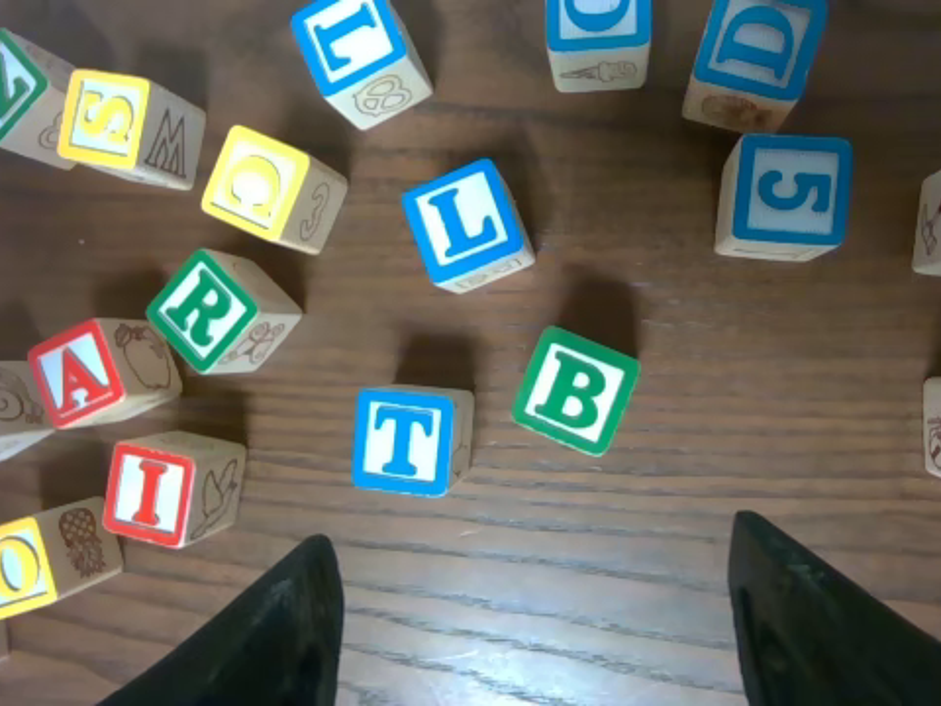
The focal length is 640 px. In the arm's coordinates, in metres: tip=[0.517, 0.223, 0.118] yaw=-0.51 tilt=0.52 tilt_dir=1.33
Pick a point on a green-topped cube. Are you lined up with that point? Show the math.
Green-topped cube: pixel (6, 89)
Going straight down, the gripper lands at: (572, 479)
Offset right in the image ≈ -0.188 m
Offset up in the image ≈ 0.130 m
Image right, in the arm's axes = (cos(yaw), sin(yaw)) = (cos(-0.51), sin(-0.51)) = (0.873, -0.488)
Image up, in the arm's axes = (-sin(yaw), cos(yaw)) = (0.488, 0.873)
Move = offset right × image right + offset up × image up = -0.188 × (0.873, -0.488) + 0.130 × (0.488, 0.873) = (-0.101, 0.205) m
New position = tip + move = (0.517, 0.223) + (-0.101, 0.205) = (0.416, 0.428) m
Length of the move = √((-0.101)² + 0.205²) = 0.229 m
Lined up (within 0.02 m)? 0.229 ≥ 0.02, so no
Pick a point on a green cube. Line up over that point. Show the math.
Green cube: pixel (583, 375)
Going straight down, the gripper lands at: (572, 479)
Offset right in the image ≈ 0.006 m
Offset up in the image ≈ 0.033 m
Image right, in the arm's axes = (cos(yaw), sin(yaw)) = (cos(-0.51), sin(-0.51)) = (0.873, -0.488)
Image up, in the arm's axes = (-sin(yaw), cos(yaw)) = (0.488, 0.873)
Move = offset right × image right + offset up × image up = 0.006 × (0.873, -0.488) + 0.033 × (0.488, 0.873) = (0.021, 0.026) m
New position = tip + move = (0.517, 0.223) + (0.021, 0.026) = (0.538, 0.249) m
Length of the move = √(0.021² + 0.026²) = 0.033 m
Lined up to begin with (within 0.02 m)? 0.033 ≥ 0.02, so no
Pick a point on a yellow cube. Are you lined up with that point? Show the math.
Yellow cube: pixel (277, 193)
Going straight down, the gripper lands at: (572, 479)
Offset right in the image ≈ -0.089 m
Offset up in the image ≈ 0.090 m
Image right, in the arm's axes = (cos(yaw), sin(yaw)) = (cos(-0.51), sin(-0.51)) = (0.873, -0.488)
Image up, in the arm's axes = (-sin(yaw), cos(yaw)) = (0.488, 0.873)
Move = offset right × image right + offset up × image up = -0.089 × (0.873, -0.488) + 0.090 × (0.488, 0.873) = (-0.034, 0.122) m
New position = tip + move = (0.517, 0.223) + (-0.034, 0.122) = (0.483, 0.345) m
Length of the move = √((-0.034)² + 0.122²) = 0.127 m
Lined up (within 0.02 m)? 0.127 ≥ 0.02, so no
